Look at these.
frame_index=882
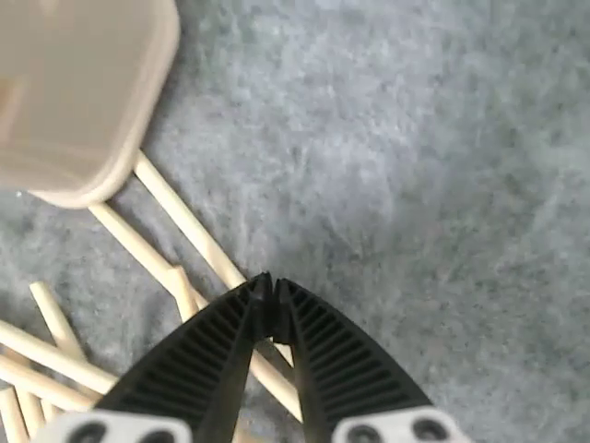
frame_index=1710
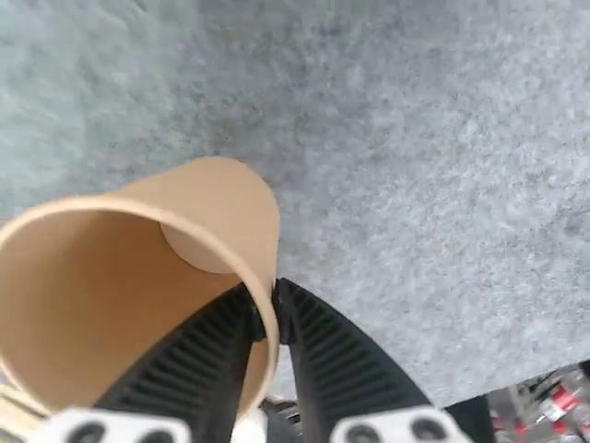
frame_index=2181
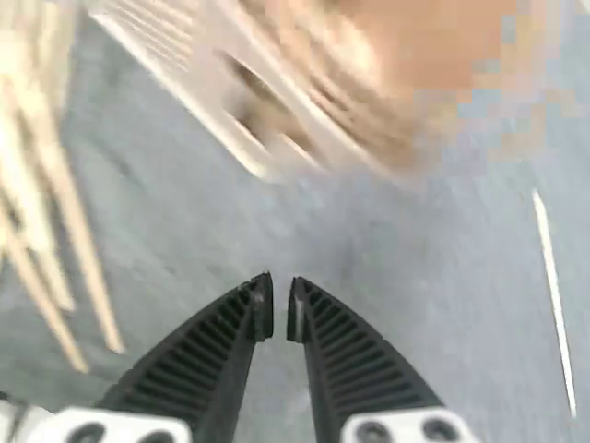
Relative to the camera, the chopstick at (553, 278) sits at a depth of 38.7cm.
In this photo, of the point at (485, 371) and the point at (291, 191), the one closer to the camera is the point at (291, 191).
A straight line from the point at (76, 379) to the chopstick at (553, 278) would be 39.3cm long.
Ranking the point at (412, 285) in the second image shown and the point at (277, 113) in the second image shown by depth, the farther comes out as the point at (412, 285) in the second image shown.
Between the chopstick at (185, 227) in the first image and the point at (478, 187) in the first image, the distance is 8.9cm.
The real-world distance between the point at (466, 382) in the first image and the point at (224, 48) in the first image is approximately 12.4cm.
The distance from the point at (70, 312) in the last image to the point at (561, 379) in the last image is 42.5cm.
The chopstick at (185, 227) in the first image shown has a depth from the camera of 13.0cm.
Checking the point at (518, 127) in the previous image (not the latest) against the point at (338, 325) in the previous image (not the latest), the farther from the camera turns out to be the point at (518, 127) in the previous image (not the latest).
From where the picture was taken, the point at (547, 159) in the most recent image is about 37.5cm away.
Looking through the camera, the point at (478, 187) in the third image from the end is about 12.2cm away.
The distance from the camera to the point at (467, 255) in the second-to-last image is 23.1cm.
